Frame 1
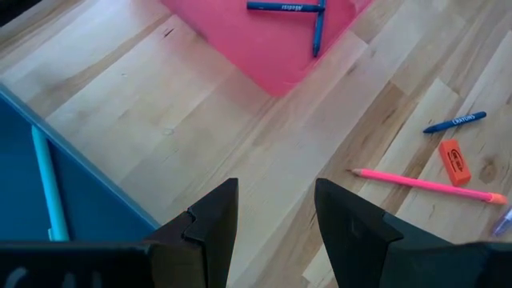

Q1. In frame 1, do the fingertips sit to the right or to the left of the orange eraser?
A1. left

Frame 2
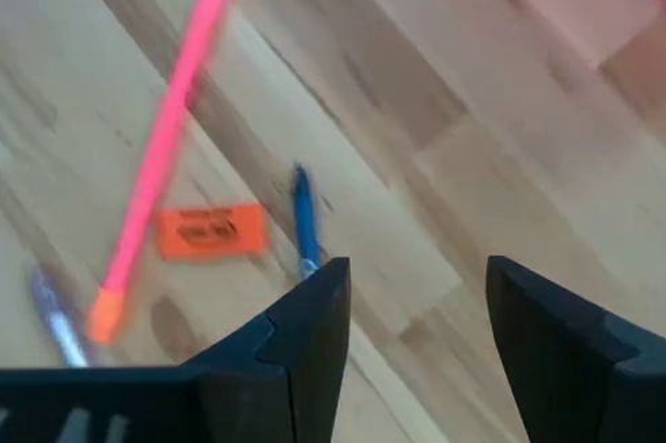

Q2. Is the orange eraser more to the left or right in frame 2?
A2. left

